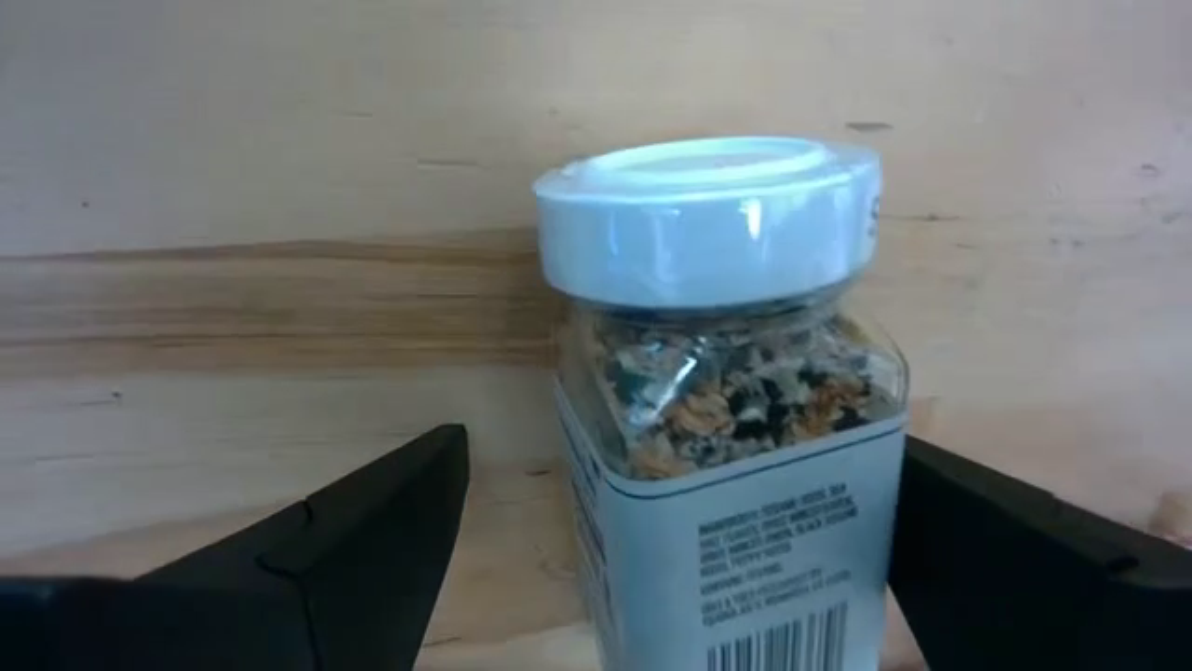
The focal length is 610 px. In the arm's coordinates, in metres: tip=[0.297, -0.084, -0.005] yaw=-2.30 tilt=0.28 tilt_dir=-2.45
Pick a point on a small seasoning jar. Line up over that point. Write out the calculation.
Small seasoning jar: at (727, 401)
Where the gripper would land: (656, 446)
Gap right in the image ≈ -0.004 m
Gap up in the image ≈ 0.025 m
Image right, in the arm's axes = (cos(yaw), sin(yaw)) = (cos(-2.30), sin(-2.30)) = (-0.666, -0.746)
Image up, in the arm's axes = (-sin(yaw), cos(yaw)) = (0.746, -0.666)
Move = gap right × image right + gap up × image up = -0.004 × (-0.666, -0.746) + 0.025 × (0.746, -0.666) = (0.021, -0.014) m
New position = tip + move = (0.297, -0.084) + (0.021, -0.014) = (0.318, -0.098) m
Distance to move = √(0.021² + (-0.014)²) = 0.025 m
Lined up before the move (within 0.02 m)? 0.025 ≥ 0.02, so no
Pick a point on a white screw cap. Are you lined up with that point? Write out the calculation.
White screw cap: at (708, 215)
Where the gripper would land: (656, 446)
Gap right in the image ≈ -0.008 m (measured parallel to the ground, though from here the point appears right of the landing spot)
Gap up in the image ≈ 0.048 m
Image right, in the arm's axes = (cos(yaw), sin(yaw)) = (cos(-2.30), sin(-2.30)) = (-0.666, -0.746)
Image up, in the arm's axes = (-sin(yaw), cos(yaw)) = (0.746, -0.666)
Move = gap right × image right + gap up × image up = -0.008 × (-0.666, -0.746) + 0.048 × (0.746, -0.666) = (0.041, -0.026) m
New position = tip + move = (0.297, -0.084) + (0.041, -0.026) = (0.338, -0.110) m
Distance to move = √(0.041² + (-0.026)²) = 0.049 m
Lined up (within 0.02 m)? 0.049 ≥ 0.02, so no
